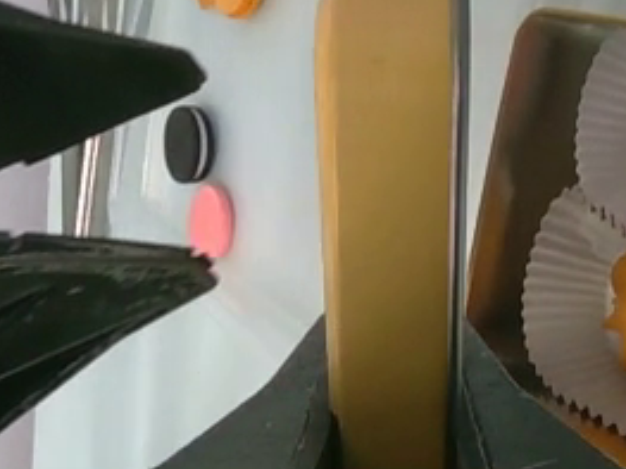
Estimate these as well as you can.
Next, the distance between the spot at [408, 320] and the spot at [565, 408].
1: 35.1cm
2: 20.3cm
2
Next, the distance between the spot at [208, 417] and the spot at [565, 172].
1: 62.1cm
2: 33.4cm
2
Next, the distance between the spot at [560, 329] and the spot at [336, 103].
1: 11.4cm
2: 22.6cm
2
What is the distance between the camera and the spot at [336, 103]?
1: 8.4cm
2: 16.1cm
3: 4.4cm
1
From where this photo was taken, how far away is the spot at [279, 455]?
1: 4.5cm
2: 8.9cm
2
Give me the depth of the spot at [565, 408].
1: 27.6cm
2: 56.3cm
1
